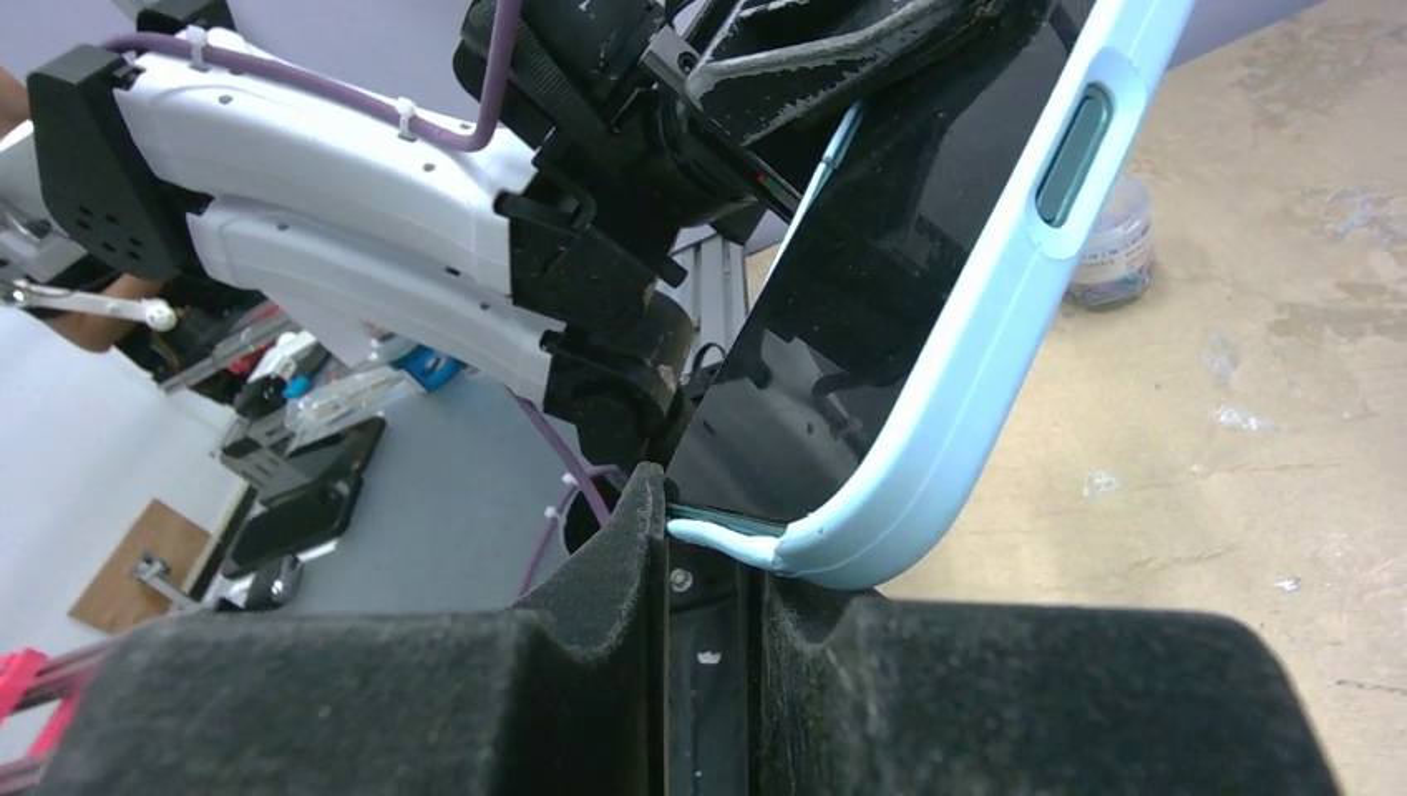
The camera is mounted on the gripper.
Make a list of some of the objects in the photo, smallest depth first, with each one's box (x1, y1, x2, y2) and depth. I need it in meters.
- clear plastic jar: [1067, 174, 1156, 310]; 0.396 m
- brown wooden board: [70, 501, 211, 633]; 2.287 m

